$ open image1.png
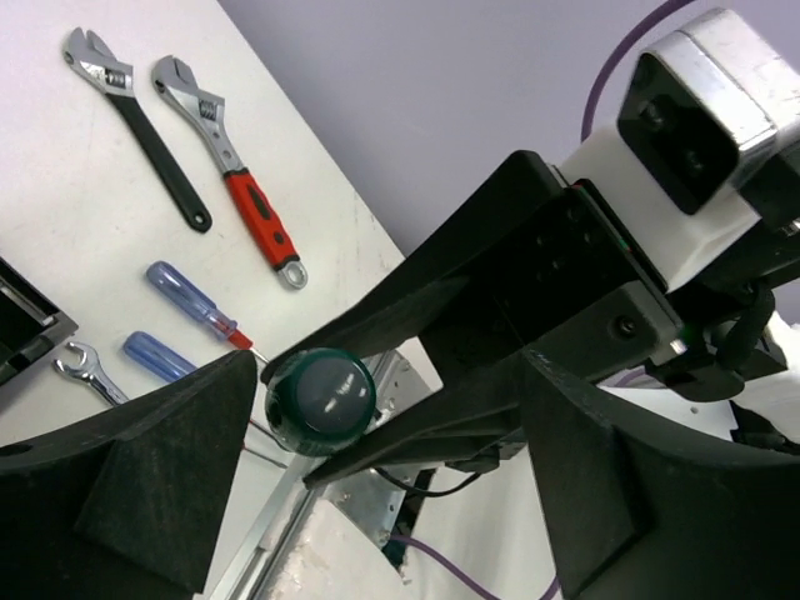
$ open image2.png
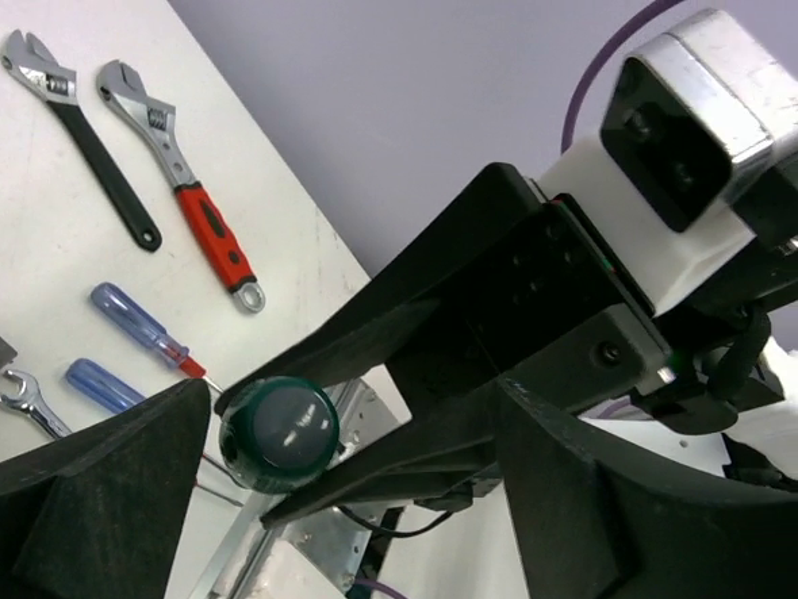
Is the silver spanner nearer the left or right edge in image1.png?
left
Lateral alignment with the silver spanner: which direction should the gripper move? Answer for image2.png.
left
